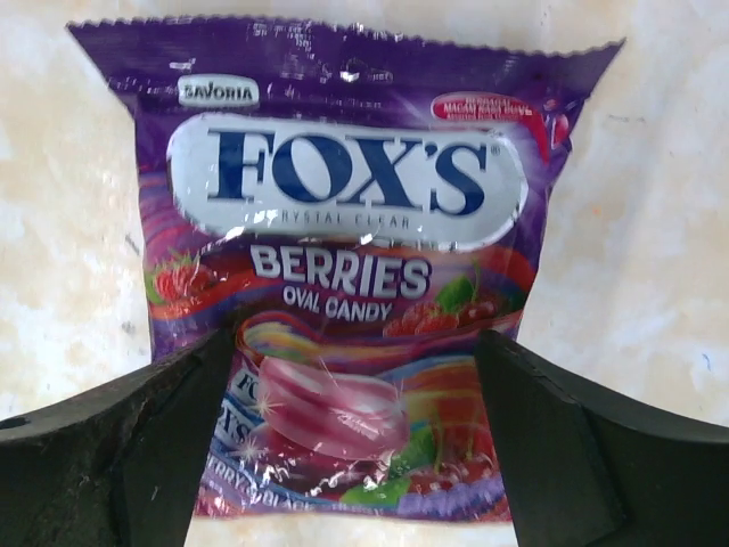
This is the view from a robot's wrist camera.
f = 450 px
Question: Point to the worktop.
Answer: (661, 227)

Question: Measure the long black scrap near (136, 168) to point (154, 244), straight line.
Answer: I can't find the long black scrap in this picture.

